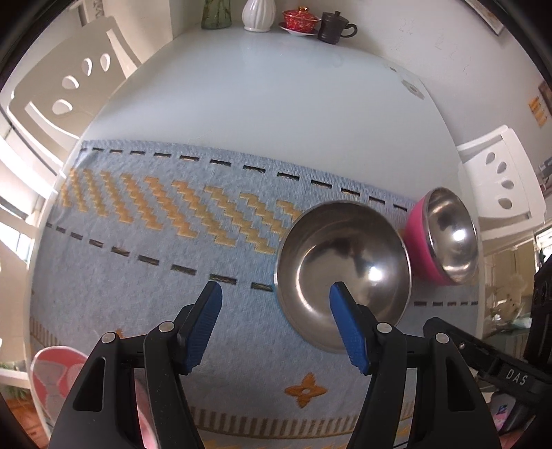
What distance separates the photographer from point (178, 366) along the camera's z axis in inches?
2.35

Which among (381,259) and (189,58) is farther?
(189,58)

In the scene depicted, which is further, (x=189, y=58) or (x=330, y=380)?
(x=189, y=58)

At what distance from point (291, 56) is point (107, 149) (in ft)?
1.334

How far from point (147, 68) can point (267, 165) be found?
0.379 metres

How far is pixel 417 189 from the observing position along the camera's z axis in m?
0.271

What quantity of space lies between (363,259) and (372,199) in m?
0.110

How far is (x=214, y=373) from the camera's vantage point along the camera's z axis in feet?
0.531

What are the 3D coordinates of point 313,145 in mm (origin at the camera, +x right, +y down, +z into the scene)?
(52, -112, 260)

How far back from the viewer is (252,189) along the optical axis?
0.226 metres

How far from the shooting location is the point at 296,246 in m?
0.153

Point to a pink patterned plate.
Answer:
[51, 376]

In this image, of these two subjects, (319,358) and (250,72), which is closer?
(319,358)

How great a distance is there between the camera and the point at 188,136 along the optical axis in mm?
238

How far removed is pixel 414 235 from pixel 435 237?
0.051m

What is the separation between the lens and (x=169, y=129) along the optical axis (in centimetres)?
23.9

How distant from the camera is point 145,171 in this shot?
0.707 feet

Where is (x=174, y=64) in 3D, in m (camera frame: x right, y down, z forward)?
(-0.203, -0.338, 0.298)
